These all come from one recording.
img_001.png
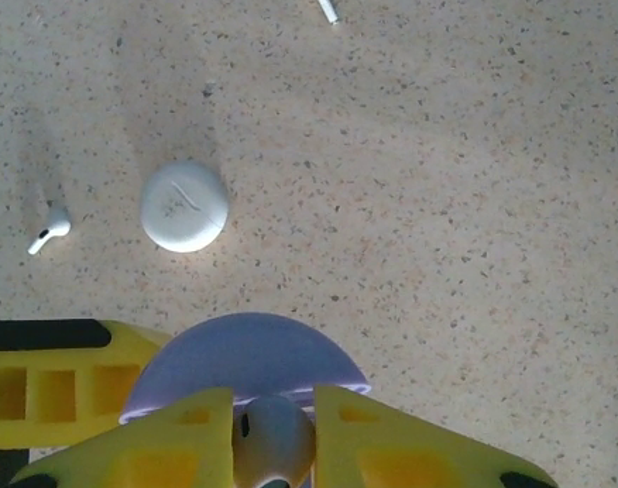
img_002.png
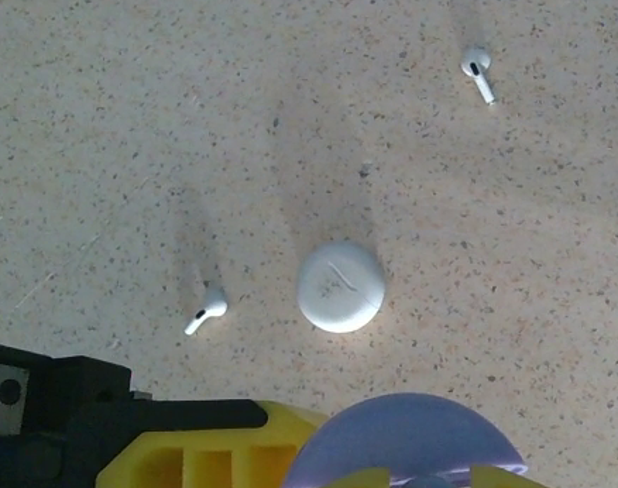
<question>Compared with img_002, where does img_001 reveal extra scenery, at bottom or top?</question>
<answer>bottom</answer>
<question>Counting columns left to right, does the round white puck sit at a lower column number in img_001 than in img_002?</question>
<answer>yes</answer>
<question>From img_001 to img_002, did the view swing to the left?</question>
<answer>yes</answer>
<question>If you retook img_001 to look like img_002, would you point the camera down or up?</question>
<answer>up</answer>
